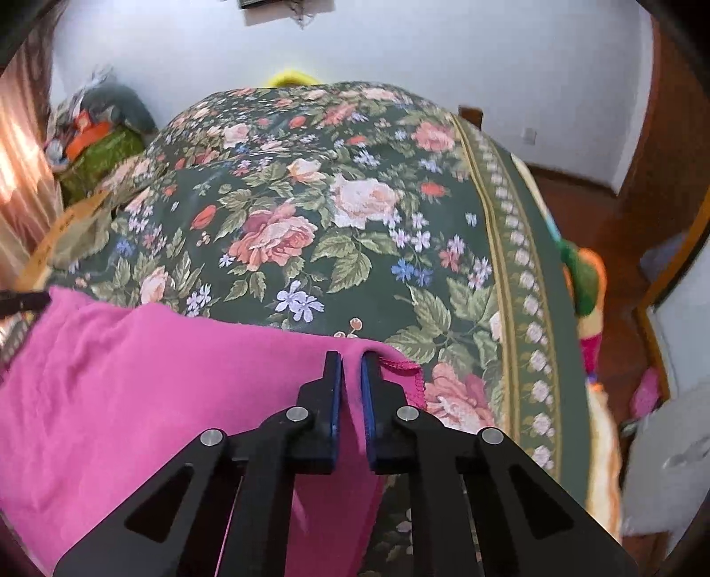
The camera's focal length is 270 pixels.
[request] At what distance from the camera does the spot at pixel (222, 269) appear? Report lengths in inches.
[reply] About 7 in from the camera.
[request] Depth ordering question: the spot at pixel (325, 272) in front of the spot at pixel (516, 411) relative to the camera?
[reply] No.
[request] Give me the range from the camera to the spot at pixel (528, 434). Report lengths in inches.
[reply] That's 4 in.
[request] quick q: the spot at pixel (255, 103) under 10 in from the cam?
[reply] No.
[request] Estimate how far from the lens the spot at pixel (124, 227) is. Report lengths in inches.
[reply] It's roughly 8 in from the lens.
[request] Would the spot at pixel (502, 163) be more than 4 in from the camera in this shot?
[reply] Yes.
